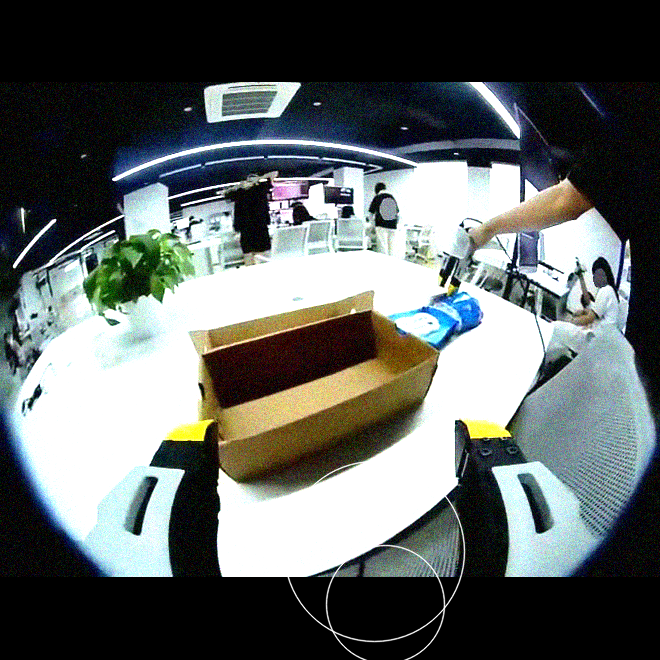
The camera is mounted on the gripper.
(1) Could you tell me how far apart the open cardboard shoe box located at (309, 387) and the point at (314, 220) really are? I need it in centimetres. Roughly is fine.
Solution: 285
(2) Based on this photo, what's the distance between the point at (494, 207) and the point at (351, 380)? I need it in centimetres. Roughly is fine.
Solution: 535
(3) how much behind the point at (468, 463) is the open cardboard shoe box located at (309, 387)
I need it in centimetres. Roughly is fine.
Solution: 26
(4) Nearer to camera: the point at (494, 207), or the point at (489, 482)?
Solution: point at (489, 482)
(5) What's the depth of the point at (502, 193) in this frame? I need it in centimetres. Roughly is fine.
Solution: 304
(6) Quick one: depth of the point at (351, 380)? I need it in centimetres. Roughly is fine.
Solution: 35
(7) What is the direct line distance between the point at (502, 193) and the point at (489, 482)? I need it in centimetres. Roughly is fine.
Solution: 550
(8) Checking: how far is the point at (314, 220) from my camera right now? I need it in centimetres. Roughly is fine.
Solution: 271
